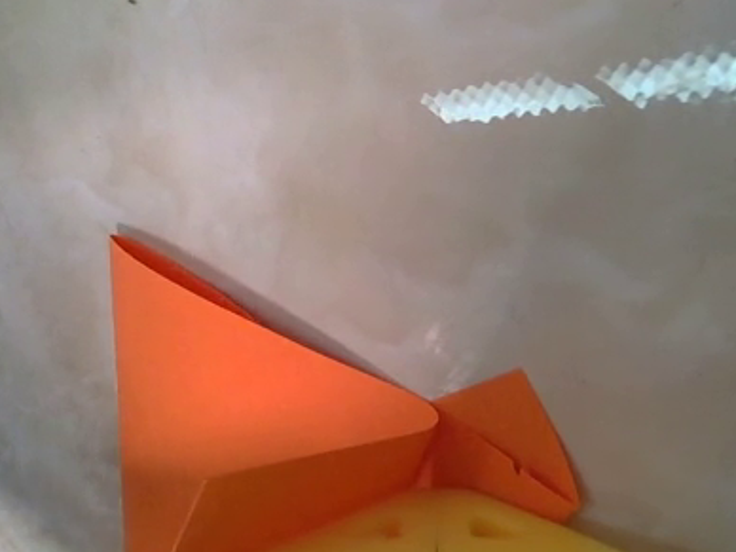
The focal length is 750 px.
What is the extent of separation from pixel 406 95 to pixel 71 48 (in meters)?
0.061

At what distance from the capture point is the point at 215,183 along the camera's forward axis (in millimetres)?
102

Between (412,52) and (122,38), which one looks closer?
(412,52)

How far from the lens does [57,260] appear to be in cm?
13.5

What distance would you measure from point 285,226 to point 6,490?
13.1 centimetres

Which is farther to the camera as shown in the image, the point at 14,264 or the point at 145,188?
the point at 14,264

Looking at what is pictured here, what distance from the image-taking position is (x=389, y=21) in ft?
0.249

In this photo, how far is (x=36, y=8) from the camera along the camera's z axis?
4.50 inches

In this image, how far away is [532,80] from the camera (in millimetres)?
68

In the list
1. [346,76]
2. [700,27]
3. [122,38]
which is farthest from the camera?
[122,38]

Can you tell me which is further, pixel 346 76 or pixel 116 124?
pixel 116 124

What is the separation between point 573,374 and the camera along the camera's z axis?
0.076m

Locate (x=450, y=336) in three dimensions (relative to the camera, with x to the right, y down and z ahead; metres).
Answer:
(0.010, 0.007, 0.085)

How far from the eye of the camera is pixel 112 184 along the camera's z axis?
0.117 m

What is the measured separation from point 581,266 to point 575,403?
0.015 m

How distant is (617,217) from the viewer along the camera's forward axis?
6.8 cm

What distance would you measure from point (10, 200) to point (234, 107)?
0.213ft

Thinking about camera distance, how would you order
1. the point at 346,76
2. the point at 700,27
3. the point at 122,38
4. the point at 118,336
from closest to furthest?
the point at 700,27 < the point at 346,76 < the point at 122,38 < the point at 118,336

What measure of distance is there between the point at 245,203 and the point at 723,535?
0.068 meters

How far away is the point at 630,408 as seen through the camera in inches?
2.89

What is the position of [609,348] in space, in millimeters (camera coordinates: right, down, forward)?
(24, 7, 73)

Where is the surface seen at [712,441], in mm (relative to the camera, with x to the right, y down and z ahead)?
(33, 16, 69)
